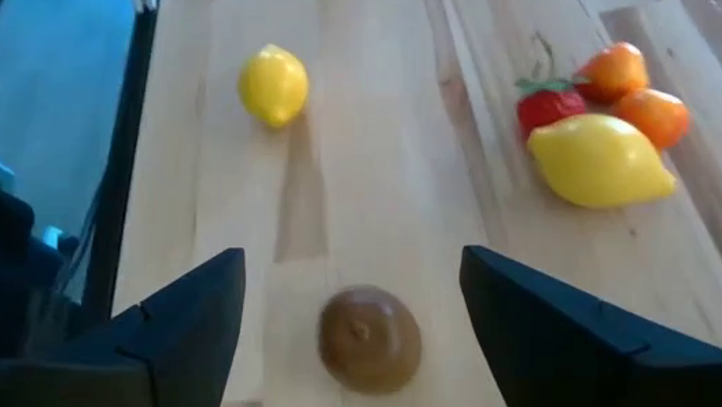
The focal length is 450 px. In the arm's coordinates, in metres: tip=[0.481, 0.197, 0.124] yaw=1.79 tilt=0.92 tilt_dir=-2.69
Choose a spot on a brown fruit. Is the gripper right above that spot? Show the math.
Brown fruit: pixel (369, 332)
Where the gripper would land: (413, 340)
Gap right in the picture ≈ -0.017 m
Gap up in the picture ≈ 0.002 m
Picture right, in the arm's axes = (cos(yaw), sin(yaw)) = (cos(1.79), sin(1.79)) = (-0.217, 0.976)
Picture up, in the arm's axes = (-sin(yaw), cos(yaw)) = (-0.976, -0.217)
Move = gap right × picture right + gap up × picture up = -0.017 × (-0.217, 0.976) + 0.002 × (-0.976, -0.217) = (0.002, -0.017) m
Target = tip + move = (0.481, 0.197) + (0.002, -0.017) = (0.483, 0.180) m
Distance to move = √(0.002² + (-0.017)²) = 0.017 m
Lined up (within 0.02 m)? 0.017 < 0.02, so yes
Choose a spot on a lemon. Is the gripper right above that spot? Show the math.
Lemon: pixel (272, 84)
Where the gripper would land: (413, 340)
Gap right in the picture ≈ -0.065 m
Gap up in the picture ≈ 0.146 m
Picture right, in the arm's axes = (cos(yaw), sin(yaw)) = (cos(1.79), sin(1.79)) = (-0.217, 0.976)
Picture up, in the arm's axes = (-sin(yaw), cos(yaw)) = (-0.976, -0.217)
Move = gap right × picture right + gap up × picture up = -0.065 × (-0.217, 0.976) + 0.146 × (-0.976, -0.217) = (-0.128, -0.095) m
Target = tip + move = (0.481, 0.197) + (-0.128, -0.095) = (0.353, 0.102) m
Distance to move = √((-0.128)² + (-0.095)²) = 0.159 m
Lined up (within 0.02 m)? 0.159 ≥ 0.02, so no
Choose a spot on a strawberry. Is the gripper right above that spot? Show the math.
Strawberry: pixel (552, 102)
Where the gripper would land: (413, 340)
Gap right in the picture ≈ 0.082 m
Gap up in the picture ≈ 0.110 m
Picture right, in the arm's axes = (cos(yaw), sin(yaw)) = (cos(1.79), sin(1.79)) = (-0.217, 0.976)
Picture up, in the arm's axes = (-sin(yaw), cos(yaw)) = (-0.976, -0.217)
Move = gap right × picture right + gap up × picture up = 0.082 × (-0.217, 0.976) + 0.110 × (-0.976, -0.217) = (-0.125, 0.056) m
Target = tip + move = (0.481, 0.197) + (-0.125, 0.056) = (0.356, 0.253) m
Distance to move = √((-0.125)² + 0.056²) = 0.137 m
Lined up (within 0.02 m)? 0.137 ≥ 0.02, so no
